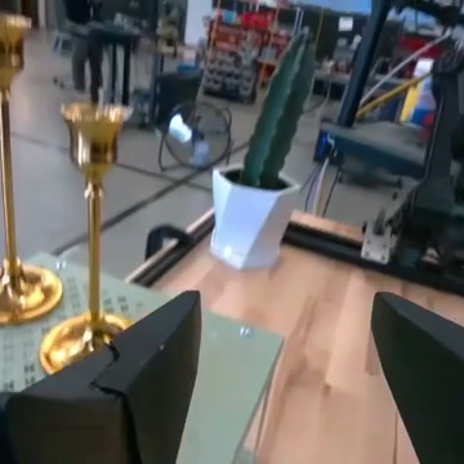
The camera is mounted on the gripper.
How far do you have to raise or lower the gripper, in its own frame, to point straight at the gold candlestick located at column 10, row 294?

down: 8.5 cm

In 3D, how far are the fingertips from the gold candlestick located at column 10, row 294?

26.2 cm

